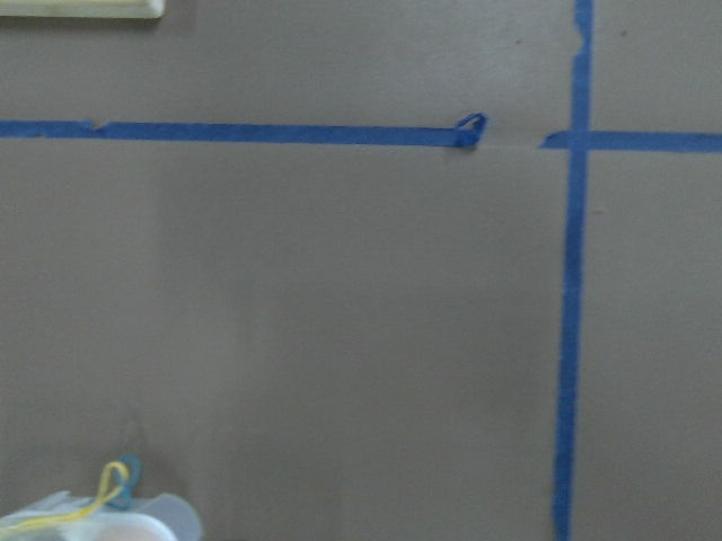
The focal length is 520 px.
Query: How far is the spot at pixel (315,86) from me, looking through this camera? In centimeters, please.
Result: About 28.6 centimeters from the camera.
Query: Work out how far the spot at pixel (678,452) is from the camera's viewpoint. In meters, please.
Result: Estimated at 0.266 meters.
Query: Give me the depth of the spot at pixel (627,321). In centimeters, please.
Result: It's about 27.1 centimeters away.
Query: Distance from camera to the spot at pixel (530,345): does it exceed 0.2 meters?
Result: yes
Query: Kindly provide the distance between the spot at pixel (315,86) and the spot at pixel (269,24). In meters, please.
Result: Just about 0.044 meters.
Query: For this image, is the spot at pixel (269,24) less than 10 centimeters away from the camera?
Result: no
